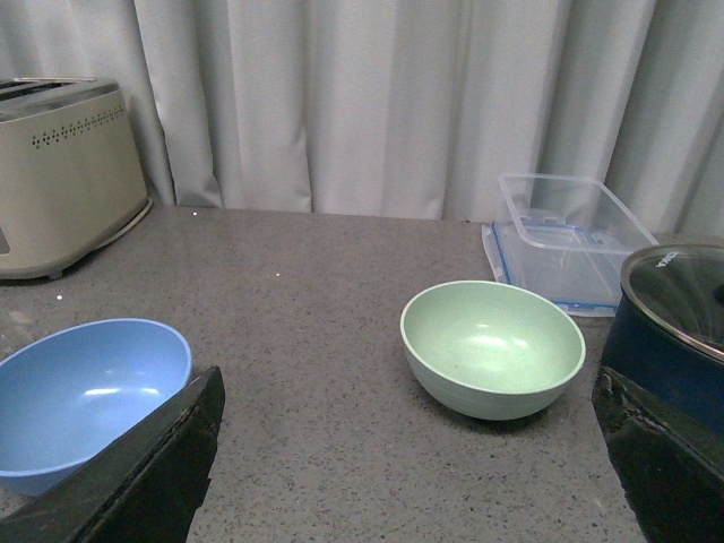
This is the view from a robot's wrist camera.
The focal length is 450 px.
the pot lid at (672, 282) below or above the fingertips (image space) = above
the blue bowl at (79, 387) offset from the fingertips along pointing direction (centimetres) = 18.2
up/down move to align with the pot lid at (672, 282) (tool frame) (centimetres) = down 11.4
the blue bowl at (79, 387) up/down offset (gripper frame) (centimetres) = down 17.9
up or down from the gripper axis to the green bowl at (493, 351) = down
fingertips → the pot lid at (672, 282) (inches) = 14.0
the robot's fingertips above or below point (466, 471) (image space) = above
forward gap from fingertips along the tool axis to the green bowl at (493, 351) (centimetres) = 23.3
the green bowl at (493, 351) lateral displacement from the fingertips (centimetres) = right 10.6
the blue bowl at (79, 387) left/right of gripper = left
